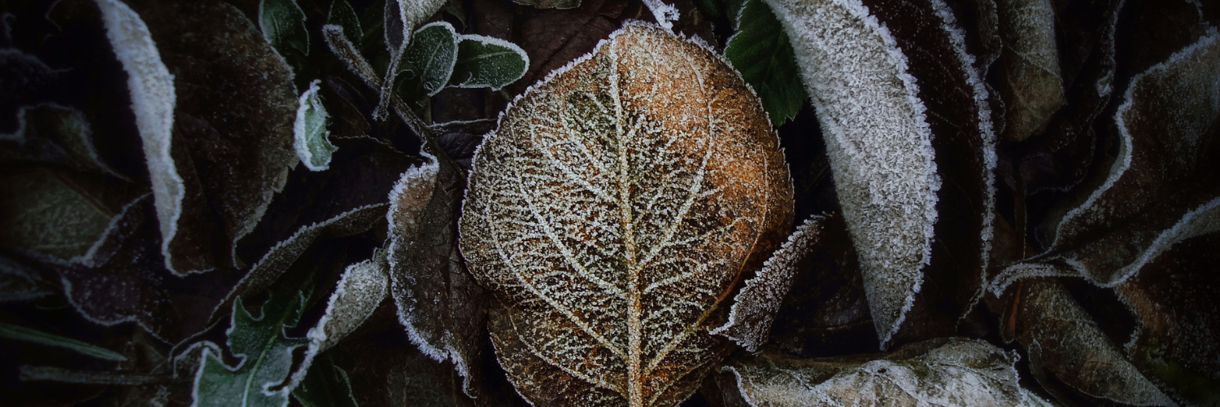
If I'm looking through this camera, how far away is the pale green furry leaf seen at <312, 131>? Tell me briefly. It's roughly 4.5 inches from the lens.
